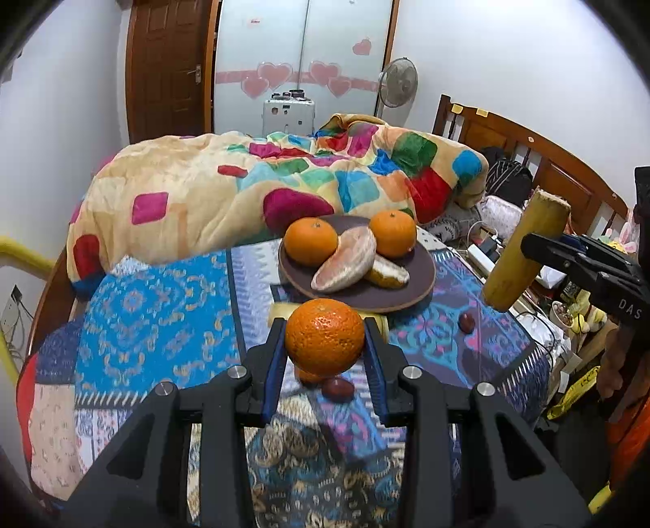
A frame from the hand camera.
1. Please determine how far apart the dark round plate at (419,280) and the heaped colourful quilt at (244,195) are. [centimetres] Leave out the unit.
37.1
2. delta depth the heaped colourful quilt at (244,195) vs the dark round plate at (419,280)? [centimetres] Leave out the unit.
19.0
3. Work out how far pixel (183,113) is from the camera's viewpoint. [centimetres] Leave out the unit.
185.0
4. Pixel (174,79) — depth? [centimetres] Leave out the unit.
158.1
